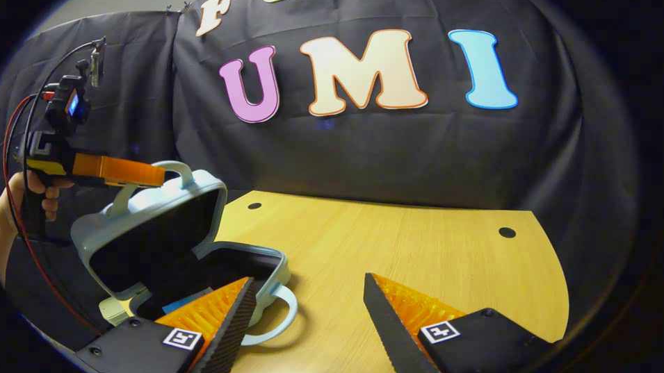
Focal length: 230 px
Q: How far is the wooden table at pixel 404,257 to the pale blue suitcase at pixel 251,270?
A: The distance is about 35.8 centimetres.
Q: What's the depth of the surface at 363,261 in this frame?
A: It's roughly 49.7 centimetres from the lens.
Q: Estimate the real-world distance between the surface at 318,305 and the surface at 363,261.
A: Around 16.7 centimetres, point to point.
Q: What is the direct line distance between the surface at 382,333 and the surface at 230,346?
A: My estimate is 8.1 centimetres.
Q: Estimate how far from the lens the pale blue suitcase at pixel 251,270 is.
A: I'd say 44.2 centimetres.
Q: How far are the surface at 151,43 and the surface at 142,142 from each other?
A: Looks like 60.5 centimetres.
